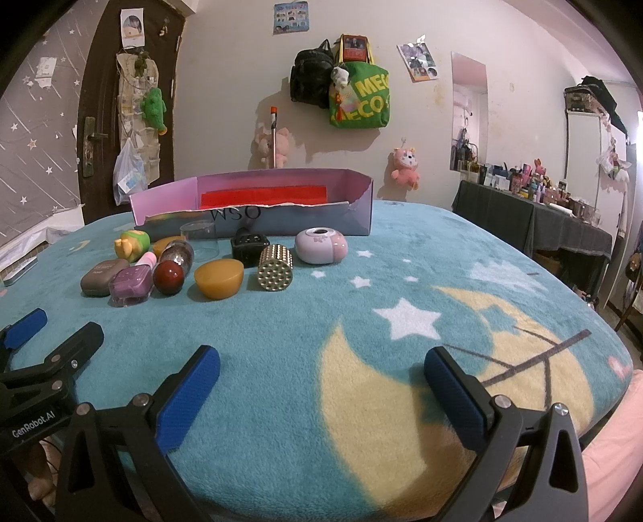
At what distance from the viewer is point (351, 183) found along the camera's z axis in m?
0.389

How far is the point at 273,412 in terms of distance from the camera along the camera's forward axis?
8.8cm

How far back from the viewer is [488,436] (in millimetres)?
49

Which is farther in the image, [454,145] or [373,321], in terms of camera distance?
[454,145]

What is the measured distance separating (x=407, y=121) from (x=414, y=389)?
1.529 m

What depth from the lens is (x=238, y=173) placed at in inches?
17.20

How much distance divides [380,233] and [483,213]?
3.926 feet

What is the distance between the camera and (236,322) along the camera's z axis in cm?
14.1

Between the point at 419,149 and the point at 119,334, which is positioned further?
the point at 419,149

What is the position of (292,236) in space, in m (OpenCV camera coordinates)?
(-0.034, -0.049, 0.282)

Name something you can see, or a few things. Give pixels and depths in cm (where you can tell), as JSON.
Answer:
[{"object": "lilac round case", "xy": [322, 246], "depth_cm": 20.3}, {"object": "black box", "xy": [250, 245], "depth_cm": 20.2}, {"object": "shallow purple box", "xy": [257, 201]}, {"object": "clear cup", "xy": [199, 235]}, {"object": "amber half-dome", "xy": [219, 277], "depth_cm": 15.8}, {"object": "studded gold cylinder", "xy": [275, 267], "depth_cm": 16.8}]

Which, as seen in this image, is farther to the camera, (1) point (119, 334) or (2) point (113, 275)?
(2) point (113, 275)

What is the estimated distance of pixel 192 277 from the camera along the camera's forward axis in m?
0.191

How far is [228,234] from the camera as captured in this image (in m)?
0.273

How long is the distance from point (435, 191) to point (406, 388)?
1576 millimetres

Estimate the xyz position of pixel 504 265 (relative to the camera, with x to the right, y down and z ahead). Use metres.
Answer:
(0.206, -0.015, 0.222)

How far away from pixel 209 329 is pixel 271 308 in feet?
0.138

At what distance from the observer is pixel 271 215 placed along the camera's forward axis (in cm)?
26.1
